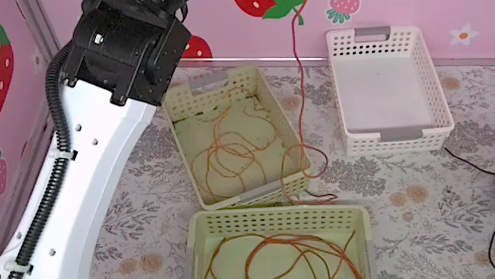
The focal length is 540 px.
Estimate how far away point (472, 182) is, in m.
1.039
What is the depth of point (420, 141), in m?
1.045
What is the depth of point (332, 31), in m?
1.189
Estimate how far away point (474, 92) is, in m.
1.189
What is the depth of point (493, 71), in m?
1.226
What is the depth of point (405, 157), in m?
1.071
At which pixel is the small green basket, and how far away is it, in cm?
(237, 142), 109.4 cm
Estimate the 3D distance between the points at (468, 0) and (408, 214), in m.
0.479
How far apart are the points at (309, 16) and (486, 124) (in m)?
0.437
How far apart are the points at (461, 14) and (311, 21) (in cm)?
32.3
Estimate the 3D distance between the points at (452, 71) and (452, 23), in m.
0.108
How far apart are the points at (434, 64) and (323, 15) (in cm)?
25.9
